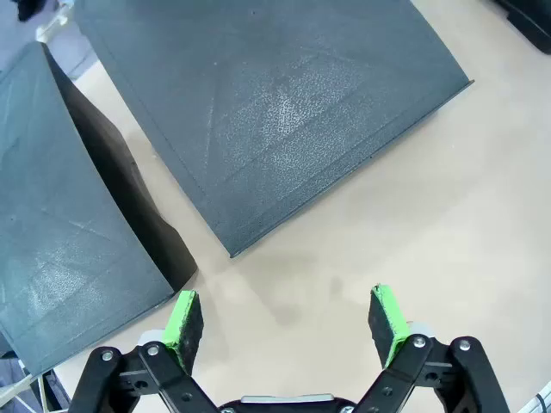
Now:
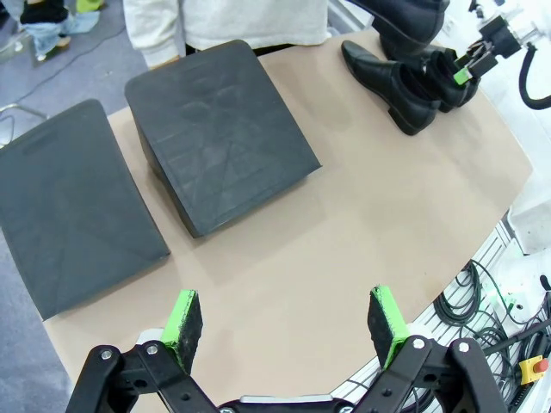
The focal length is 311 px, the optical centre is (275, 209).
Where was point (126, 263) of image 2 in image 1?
[108, 308]
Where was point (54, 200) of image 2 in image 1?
[1, 212]
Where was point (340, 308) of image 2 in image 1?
[491, 348]
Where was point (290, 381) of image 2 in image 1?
out of view
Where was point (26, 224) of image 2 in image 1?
out of view
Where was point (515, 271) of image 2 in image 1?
out of view
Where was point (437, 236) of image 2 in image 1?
out of view
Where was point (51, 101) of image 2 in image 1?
hidden
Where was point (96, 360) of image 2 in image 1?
on the gripper
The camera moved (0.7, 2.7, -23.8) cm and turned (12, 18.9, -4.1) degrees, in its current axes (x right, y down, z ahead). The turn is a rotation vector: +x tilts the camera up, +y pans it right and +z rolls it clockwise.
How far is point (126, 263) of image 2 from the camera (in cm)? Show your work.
In image 1: (108, 308)
Lens distortion: too large to triangulate
Depth by eye ≈ 36.8 cm
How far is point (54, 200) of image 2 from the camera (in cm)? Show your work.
In image 1: (1, 212)
Lens distortion: too large to triangulate
Depth by eye ≈ 34.1 cm
